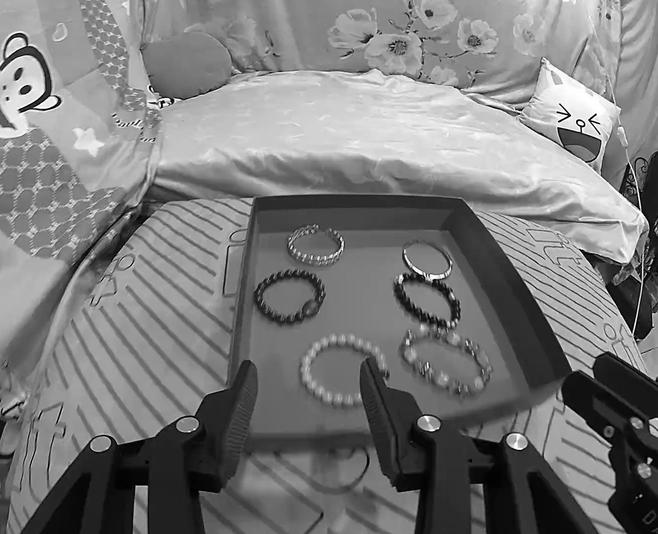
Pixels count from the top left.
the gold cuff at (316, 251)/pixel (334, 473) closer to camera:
pixel (334, 473)
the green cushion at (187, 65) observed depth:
29.9 in
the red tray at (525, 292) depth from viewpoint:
9.0 in
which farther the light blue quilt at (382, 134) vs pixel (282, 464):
the light blue quilt at (382, 134)
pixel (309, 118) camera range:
22.7 in
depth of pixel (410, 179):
17.8 in
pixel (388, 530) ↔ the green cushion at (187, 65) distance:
45.3 in
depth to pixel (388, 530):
5.3 in
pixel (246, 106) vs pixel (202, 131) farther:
pixel (246, 106)
